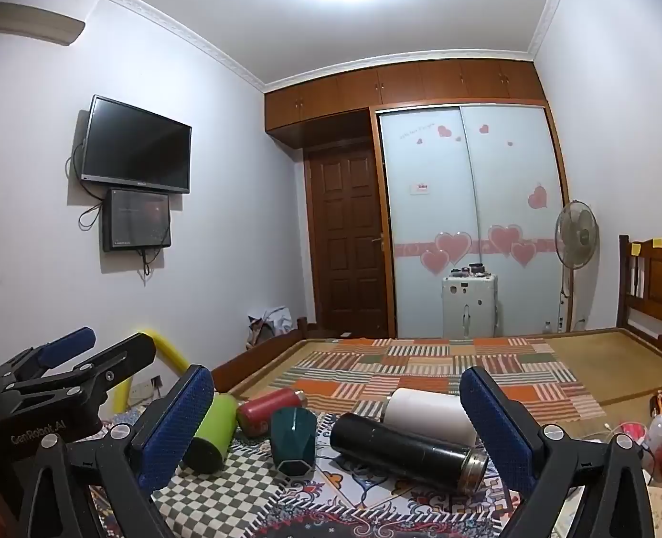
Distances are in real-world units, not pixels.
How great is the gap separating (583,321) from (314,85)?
118.28 inches

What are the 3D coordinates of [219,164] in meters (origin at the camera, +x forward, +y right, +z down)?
(1.956, -0.809, -0.772)

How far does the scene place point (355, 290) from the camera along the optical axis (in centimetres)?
303.4

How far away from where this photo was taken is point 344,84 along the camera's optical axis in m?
2.278

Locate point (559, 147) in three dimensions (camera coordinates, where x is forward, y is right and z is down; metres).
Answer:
(1.718, 1.834, -1.023)

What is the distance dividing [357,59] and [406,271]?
193.3 centimetres

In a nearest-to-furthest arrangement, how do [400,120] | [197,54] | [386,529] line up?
[386,529]
[197,54]
[400,120]

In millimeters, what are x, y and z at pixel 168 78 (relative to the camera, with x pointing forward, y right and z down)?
(1391, -1037, -1239)

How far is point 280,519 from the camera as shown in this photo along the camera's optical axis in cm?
23.9

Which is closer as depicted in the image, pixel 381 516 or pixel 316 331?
pixel 381 516

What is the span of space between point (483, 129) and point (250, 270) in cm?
220.2

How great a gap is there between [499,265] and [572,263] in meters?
0.656

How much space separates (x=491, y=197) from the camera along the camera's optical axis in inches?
78.71

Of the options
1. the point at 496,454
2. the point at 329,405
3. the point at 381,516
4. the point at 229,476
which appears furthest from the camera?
the point at 329,405

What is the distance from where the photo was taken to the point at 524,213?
1.908m

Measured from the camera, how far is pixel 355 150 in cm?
293.9

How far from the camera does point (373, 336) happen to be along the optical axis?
297.6 cm

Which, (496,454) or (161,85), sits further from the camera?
(161,85)

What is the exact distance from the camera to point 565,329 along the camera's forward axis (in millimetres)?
1611

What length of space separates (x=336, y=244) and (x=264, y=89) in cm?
178.7

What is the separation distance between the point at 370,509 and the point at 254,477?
167 mm

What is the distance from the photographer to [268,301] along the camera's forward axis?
98.80 inches

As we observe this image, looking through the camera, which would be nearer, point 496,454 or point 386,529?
point 496,454
